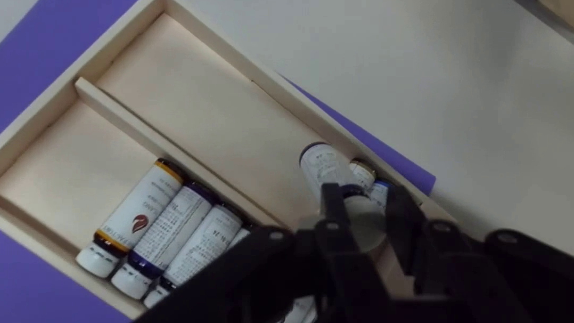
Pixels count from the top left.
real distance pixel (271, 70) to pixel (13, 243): 199 millimetres
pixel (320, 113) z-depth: 288 millimetres
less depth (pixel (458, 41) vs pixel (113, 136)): pixel (113, 136)
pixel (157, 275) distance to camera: 244 millimetres
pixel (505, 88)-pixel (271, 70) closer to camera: pixel (271, 70)
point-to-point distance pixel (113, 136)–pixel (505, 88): 361 millimetres
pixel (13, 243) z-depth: 241 millimetres
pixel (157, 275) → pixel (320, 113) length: 156 millimetres
